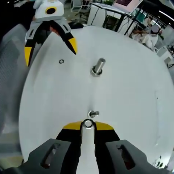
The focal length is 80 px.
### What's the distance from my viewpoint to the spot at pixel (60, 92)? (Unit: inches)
It's roughly 8.0 inches from the lens.

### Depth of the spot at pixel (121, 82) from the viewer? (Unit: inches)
It's roughly 10.1 inches from the lens.

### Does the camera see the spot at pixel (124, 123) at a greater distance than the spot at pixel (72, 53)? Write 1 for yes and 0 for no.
0

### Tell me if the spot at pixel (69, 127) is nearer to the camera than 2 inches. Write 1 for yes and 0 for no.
0

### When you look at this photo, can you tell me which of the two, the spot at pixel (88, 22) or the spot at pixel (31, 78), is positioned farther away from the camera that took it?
I think the spot at pixel (88, 22).

